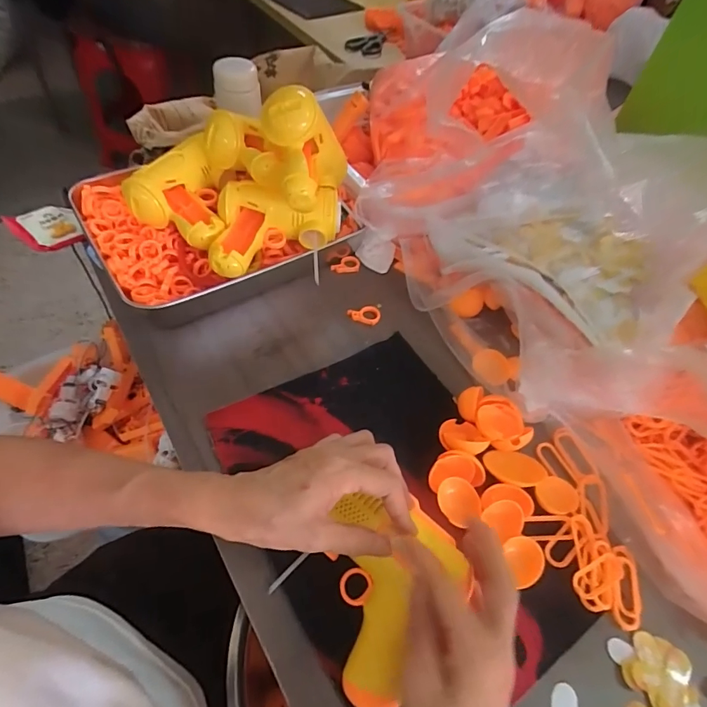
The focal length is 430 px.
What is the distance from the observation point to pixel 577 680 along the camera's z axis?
0.318 metres

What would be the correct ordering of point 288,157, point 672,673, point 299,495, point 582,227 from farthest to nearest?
1. point 582,227
2. point 288,157
3. point 672,673
4. point 299,495

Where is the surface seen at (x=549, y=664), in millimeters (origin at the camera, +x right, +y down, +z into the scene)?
(146, 232, 319)

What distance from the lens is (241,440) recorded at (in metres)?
0.399

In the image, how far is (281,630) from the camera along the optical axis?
317mm

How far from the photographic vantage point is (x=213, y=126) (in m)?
0.471

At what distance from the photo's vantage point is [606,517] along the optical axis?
1.271ft

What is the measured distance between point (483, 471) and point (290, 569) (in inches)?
7.16

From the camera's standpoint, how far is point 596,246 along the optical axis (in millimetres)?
480

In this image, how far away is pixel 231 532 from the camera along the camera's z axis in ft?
0.880

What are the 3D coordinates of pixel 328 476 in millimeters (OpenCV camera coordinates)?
(-16, 80, 278)

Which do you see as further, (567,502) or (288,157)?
(288,157)

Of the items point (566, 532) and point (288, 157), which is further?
point (288, 157)

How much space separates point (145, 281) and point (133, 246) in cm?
5.2

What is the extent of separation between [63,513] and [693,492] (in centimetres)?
51.0

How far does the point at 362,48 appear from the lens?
96.3 centimetres

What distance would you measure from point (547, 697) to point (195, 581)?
0.323 metres

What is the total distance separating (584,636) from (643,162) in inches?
18.21

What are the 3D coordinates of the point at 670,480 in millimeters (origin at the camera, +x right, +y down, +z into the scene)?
(294, 118, 397)

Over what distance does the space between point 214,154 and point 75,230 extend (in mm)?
206

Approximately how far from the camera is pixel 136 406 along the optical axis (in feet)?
2.155

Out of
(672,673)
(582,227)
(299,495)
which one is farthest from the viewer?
(582,227)
